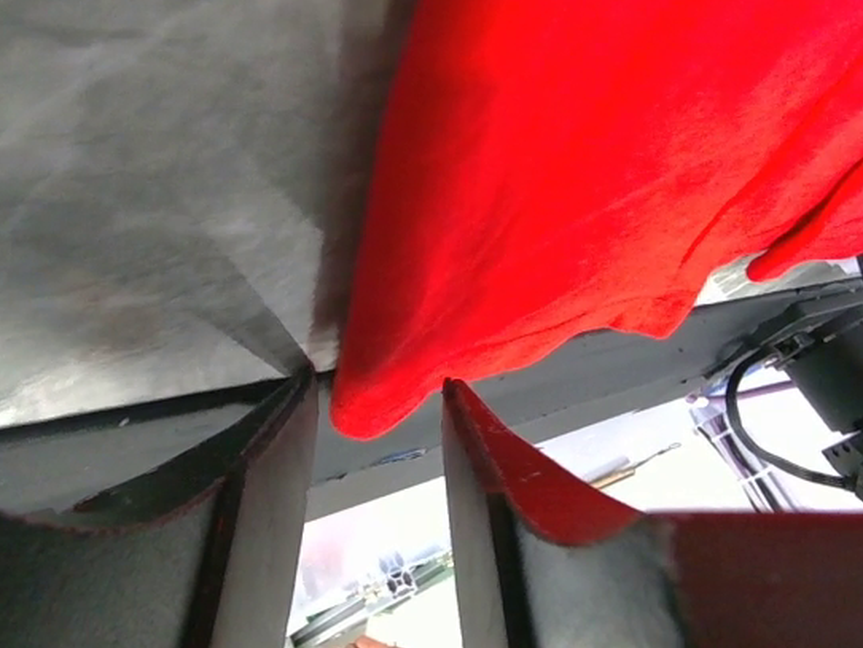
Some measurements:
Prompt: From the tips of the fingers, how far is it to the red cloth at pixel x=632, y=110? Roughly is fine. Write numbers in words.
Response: Eight centimetres.

